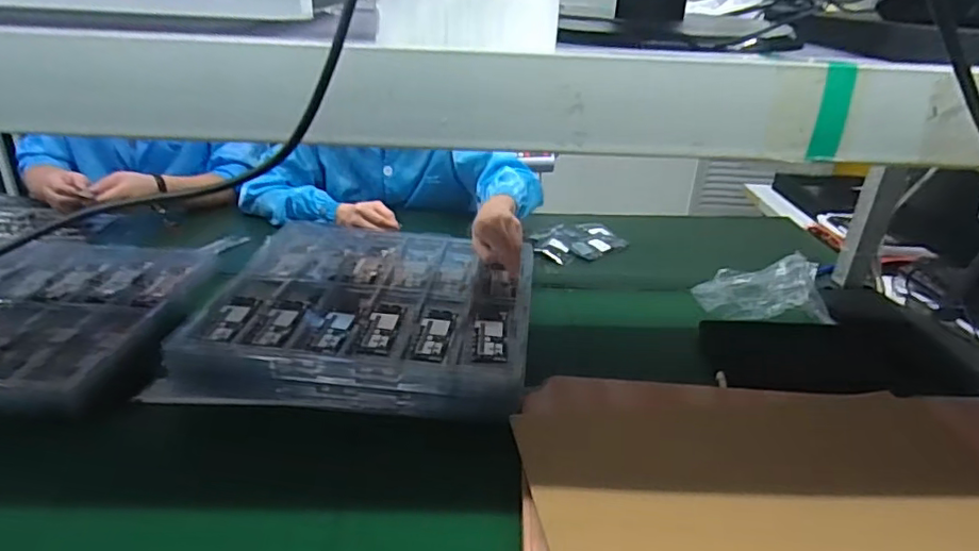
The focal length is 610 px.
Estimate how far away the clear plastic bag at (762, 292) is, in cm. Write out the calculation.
Endpoints: (690, 291), (822, 297)
Actual size: about 22.5 cm
Apparent size = sqrt((822 - 690)^2 + (297 - 291)^2) = 132 px
Distance = focal length * actual size / apparent size = 610 * 22.5 / 132 = 104.0 cm
